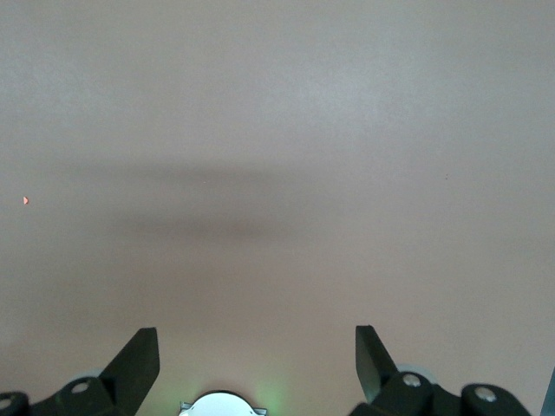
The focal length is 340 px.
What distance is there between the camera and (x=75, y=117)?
58.2cm

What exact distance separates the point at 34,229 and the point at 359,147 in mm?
624

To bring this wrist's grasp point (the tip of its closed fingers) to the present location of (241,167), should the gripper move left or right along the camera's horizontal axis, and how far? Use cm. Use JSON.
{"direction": "left", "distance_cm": 5.7}

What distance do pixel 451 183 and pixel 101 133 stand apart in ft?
2.054

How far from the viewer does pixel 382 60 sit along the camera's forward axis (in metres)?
0.549

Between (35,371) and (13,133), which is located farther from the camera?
(35,371)

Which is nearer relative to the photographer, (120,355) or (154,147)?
(120,355)

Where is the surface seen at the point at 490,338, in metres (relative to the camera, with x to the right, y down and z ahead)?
(0.419, 0.257, 0.661)

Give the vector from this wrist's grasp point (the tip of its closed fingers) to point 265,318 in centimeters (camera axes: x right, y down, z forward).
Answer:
(-1.7, 15.6, 49.8)

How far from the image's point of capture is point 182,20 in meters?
0.543

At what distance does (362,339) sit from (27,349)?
0.824 metres

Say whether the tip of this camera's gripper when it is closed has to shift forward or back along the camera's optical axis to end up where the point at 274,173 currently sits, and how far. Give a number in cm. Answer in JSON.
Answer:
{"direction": "forward", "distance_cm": 43.3}

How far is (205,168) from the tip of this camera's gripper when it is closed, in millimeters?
469

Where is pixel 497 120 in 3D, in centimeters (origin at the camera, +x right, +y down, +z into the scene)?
(37.1, -15.2, 56.6)

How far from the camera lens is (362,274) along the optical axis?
2.087ft

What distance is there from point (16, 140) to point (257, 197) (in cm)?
44.3

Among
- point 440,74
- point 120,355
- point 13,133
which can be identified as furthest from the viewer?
point 13,133

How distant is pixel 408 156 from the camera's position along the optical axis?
584 millimetres

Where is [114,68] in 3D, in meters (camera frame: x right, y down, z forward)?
(-0.280, -0.239, 0.562)

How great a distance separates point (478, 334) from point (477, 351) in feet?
0.129

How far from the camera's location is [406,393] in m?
0.098

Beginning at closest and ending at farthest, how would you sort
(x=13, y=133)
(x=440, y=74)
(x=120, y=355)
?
(x=120, y=355), (x=440, y=74), (x=13, y=133)

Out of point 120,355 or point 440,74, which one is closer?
point 120,355

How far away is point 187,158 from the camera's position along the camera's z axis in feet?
1.949

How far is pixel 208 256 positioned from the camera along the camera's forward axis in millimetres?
635

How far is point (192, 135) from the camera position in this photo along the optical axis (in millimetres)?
585

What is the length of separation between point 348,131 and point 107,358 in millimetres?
662
